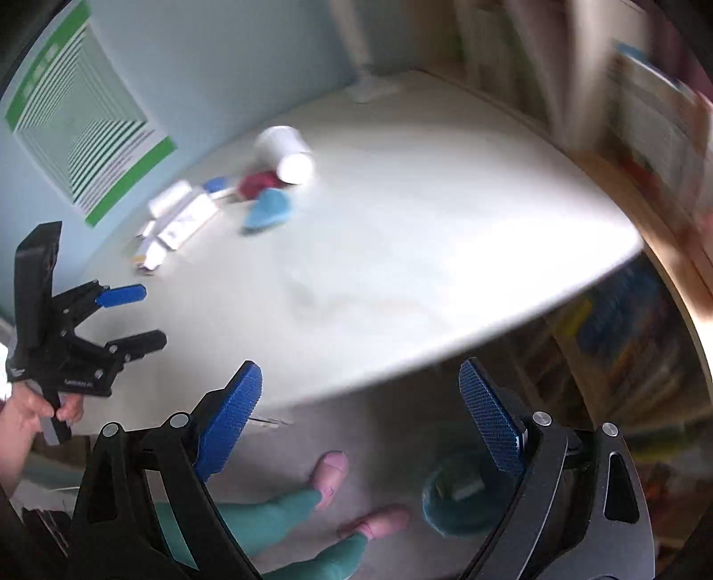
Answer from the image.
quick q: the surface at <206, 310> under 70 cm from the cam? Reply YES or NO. YES
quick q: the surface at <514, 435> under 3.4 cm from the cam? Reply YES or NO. NO
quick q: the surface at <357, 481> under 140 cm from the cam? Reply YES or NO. YES
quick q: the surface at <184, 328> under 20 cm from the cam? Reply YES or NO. NO
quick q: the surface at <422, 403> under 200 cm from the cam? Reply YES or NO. YES
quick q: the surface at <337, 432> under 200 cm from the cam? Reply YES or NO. YES
